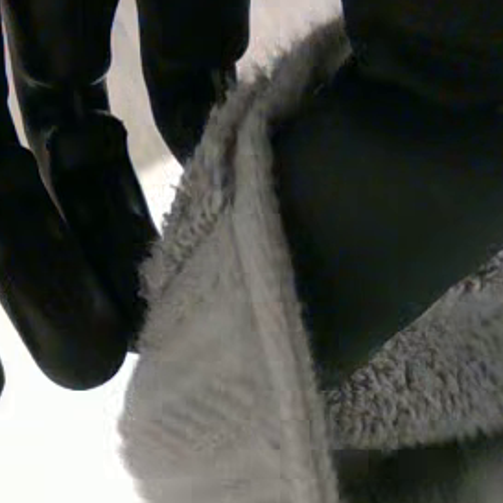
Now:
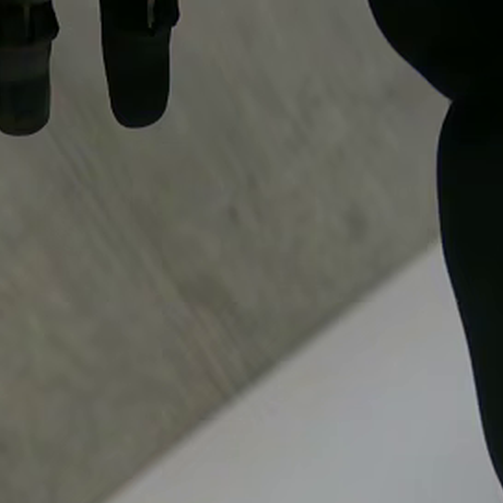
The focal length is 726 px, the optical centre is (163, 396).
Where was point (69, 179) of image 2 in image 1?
out of view
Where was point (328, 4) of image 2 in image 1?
out of view
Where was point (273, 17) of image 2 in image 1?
out of view
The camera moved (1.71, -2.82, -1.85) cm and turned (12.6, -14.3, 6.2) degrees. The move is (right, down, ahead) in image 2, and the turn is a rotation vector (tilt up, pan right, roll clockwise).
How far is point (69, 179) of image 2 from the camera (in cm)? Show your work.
Match in image 1: out of view, so can't triangulate
Estimated depth ≈ 65.2 cm
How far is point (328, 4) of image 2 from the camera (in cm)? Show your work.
Match in image 1: out of view, so can't triangulate
Estimated depth ≈ 72.1 cm
